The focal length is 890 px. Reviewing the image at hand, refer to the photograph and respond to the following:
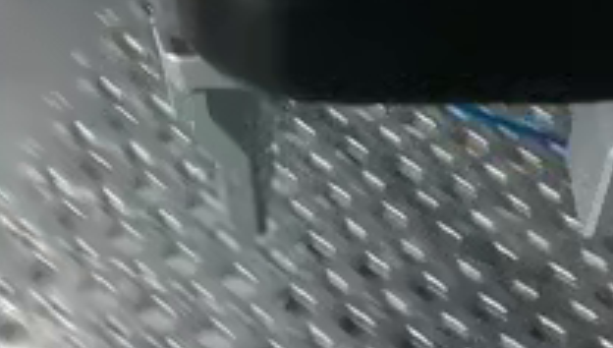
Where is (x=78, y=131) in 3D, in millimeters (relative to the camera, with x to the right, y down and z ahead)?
(-81, -15, 324)

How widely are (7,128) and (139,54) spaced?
54 millimetres

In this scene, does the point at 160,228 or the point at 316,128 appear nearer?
the point at 160,228

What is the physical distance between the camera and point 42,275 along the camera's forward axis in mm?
298

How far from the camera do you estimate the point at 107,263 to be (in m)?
0.301

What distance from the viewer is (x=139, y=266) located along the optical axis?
0.987ft

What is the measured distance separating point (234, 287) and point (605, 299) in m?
0.126

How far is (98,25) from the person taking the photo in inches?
13.58

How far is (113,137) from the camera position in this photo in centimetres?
32.3

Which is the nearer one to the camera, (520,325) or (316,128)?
(520,325)

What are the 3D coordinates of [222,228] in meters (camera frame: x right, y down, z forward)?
(-0.029, 0.019, 0.308)

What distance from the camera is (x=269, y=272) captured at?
301mm

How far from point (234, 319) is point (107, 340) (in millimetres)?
40

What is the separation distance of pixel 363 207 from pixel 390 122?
0.037 metres

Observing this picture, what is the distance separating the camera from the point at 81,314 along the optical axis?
0.961 ft

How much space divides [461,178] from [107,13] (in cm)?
14.8

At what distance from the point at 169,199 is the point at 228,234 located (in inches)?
0.96

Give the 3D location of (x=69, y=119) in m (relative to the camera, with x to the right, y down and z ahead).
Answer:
(-0.084, -0.019, 0.325)

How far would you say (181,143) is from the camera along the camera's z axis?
0.323m

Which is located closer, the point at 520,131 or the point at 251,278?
the point at 251,278

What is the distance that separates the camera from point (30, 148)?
31.9cm
